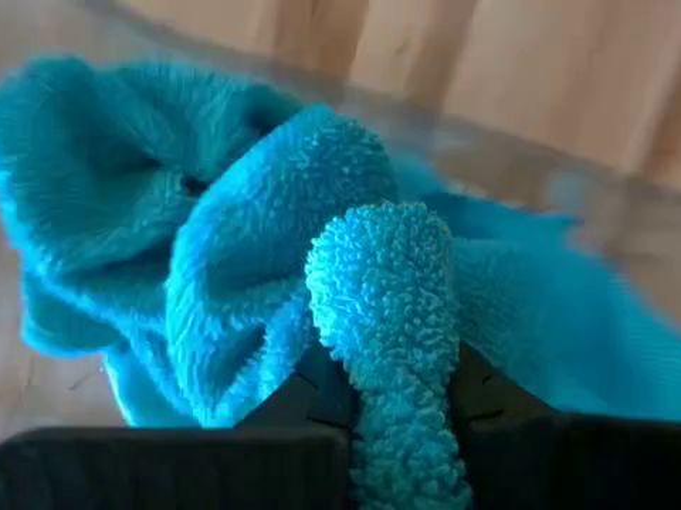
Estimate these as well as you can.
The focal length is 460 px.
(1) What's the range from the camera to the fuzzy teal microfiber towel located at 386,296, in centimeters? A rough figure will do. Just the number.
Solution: 8
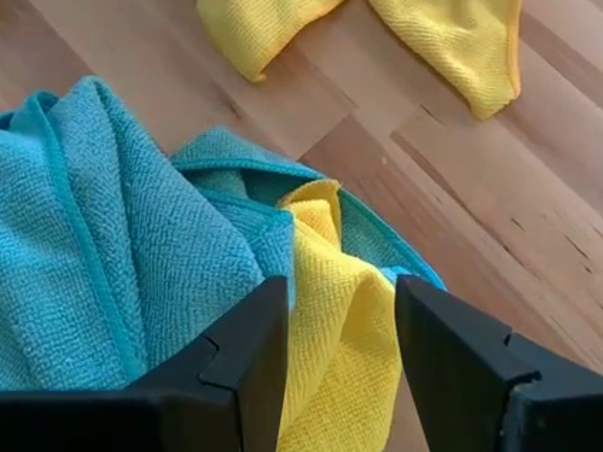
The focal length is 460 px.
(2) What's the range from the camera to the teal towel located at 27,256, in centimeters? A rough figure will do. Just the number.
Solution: 15
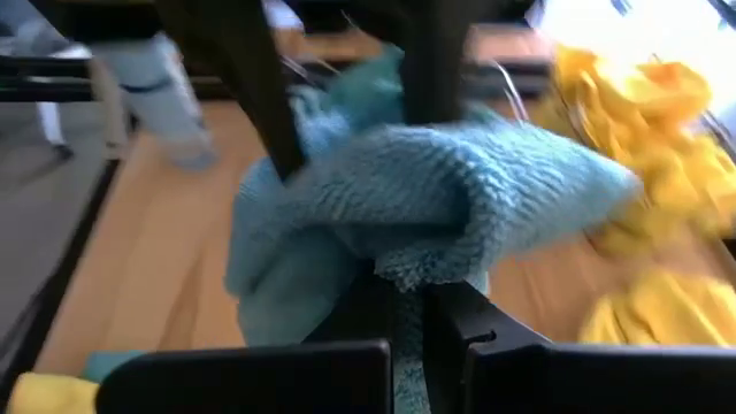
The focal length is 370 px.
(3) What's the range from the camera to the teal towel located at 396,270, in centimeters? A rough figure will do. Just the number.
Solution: 9
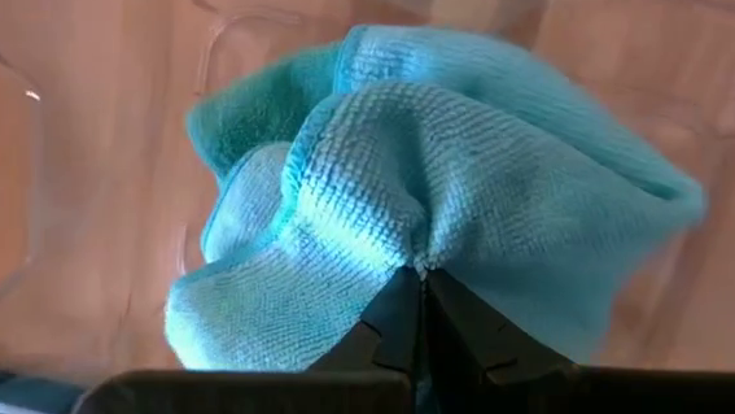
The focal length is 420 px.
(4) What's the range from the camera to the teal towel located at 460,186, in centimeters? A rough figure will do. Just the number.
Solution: 10
